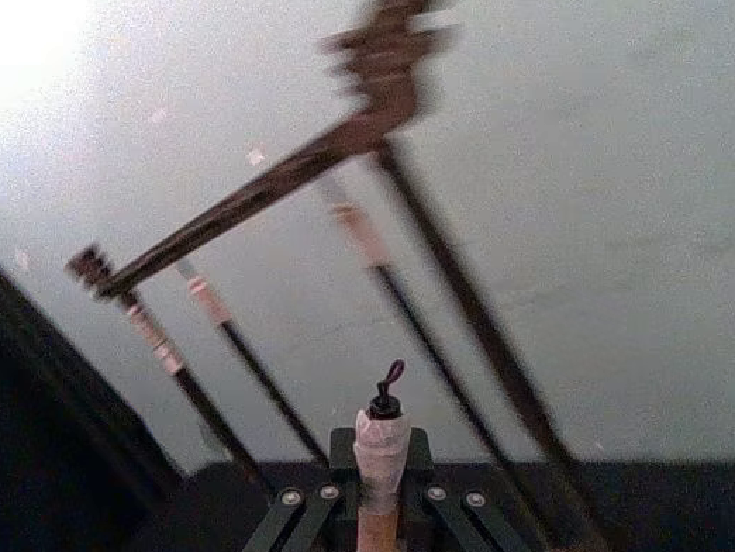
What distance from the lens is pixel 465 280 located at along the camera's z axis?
208 millimetres

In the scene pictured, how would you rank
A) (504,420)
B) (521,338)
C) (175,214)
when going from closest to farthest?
(521,338), (504,420), (175,214)

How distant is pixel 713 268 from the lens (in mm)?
334

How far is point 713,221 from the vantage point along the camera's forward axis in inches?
12.56

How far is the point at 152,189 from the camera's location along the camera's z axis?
0.581 metres

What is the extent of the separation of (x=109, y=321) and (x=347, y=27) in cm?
64.6

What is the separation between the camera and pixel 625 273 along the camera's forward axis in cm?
36.5

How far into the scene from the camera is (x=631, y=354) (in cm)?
39.7

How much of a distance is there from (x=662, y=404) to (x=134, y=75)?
518 mm

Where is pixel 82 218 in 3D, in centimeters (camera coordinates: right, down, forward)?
(-36.6, -7.3, 69.7)

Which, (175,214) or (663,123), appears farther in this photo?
(175,214)

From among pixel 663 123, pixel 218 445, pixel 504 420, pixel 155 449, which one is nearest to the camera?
pixel 663 123

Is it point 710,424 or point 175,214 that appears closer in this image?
point 710,424

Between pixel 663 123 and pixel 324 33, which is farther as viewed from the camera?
pixel 324 33

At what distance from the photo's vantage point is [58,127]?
609mm

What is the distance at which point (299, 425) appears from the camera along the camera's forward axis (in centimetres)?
31.3

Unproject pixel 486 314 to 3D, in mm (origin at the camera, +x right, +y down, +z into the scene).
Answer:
(45, 15, 212)

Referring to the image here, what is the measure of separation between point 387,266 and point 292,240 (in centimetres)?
31.3

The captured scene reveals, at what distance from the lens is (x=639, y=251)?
0.351 meters

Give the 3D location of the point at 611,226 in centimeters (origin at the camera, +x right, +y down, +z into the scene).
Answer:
(15.3, -3.2, 35.1)

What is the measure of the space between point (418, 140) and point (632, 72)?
140 millimetres

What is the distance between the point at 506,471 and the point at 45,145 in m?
0.647

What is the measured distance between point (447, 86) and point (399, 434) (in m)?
0.271
